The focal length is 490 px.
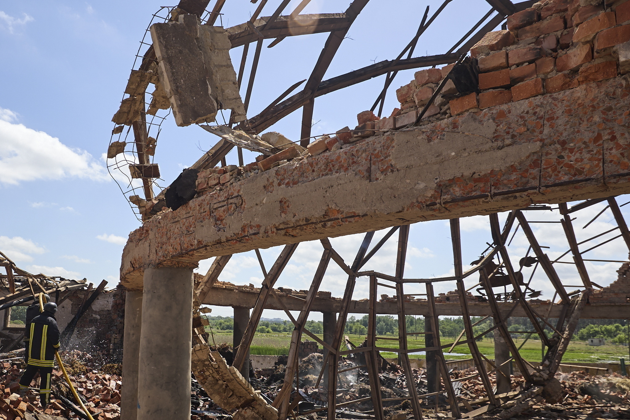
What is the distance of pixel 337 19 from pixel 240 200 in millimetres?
4355

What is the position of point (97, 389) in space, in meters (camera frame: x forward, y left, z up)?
(10.13, 4.90, -4.02)

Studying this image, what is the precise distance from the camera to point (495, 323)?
12.4m

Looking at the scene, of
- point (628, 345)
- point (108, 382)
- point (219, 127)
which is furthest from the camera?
point (628, 345)

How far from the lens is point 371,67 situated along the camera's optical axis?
27.1 ft

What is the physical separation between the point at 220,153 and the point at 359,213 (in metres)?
3.35

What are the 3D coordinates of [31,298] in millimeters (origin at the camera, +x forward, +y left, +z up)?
(12354, 7779, -2401)

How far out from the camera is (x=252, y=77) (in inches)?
301

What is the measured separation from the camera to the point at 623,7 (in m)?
2.70

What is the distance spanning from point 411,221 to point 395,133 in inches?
24.5

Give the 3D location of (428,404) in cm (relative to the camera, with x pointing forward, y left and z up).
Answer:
(1575, -349, -624)

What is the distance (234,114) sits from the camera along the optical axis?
5.61 meters

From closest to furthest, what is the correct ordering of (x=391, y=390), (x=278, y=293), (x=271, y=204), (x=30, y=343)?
(x=271, y=204), (x=30, y=343), (x=278, y=293), (x=391, y=390)

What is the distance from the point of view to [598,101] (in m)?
2.75

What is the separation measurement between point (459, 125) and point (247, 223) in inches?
70.9

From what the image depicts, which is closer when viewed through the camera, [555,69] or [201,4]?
[555,69]

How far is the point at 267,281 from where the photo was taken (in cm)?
897

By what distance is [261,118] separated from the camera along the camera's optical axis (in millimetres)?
7915

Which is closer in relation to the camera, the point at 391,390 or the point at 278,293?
the point at 278,293

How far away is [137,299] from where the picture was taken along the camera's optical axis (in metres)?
7.23

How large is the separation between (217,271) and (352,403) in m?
8.95

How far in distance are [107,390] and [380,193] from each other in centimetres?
933

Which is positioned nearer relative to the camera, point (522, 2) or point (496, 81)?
point (496, 81)
